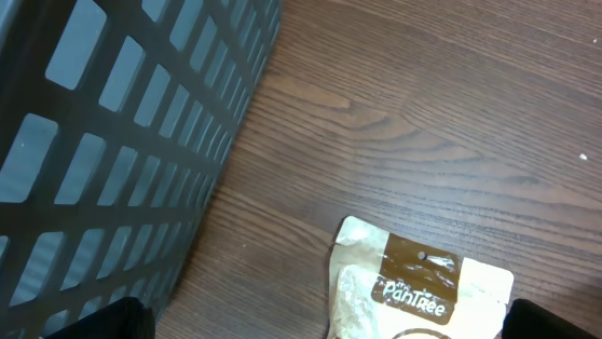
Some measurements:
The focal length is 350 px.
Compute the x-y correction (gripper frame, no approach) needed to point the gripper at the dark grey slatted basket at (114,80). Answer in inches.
2.8 inches to the left / 2.1 inches up.
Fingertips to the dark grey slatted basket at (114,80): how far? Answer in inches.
Approximately 4.2 inches.
